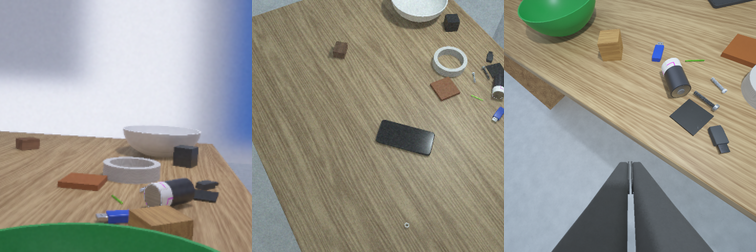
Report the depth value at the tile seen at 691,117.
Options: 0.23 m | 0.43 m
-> 0.23 m
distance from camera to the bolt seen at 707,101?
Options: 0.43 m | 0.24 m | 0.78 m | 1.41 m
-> 0.24 m
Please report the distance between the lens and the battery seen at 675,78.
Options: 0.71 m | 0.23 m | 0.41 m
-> 0.23 m
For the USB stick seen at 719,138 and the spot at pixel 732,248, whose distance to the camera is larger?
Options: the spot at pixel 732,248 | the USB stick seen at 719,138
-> the spot at pixel 732,248
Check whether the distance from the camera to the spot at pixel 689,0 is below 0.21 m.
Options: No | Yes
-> No
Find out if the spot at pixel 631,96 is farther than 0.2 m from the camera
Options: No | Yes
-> Yes
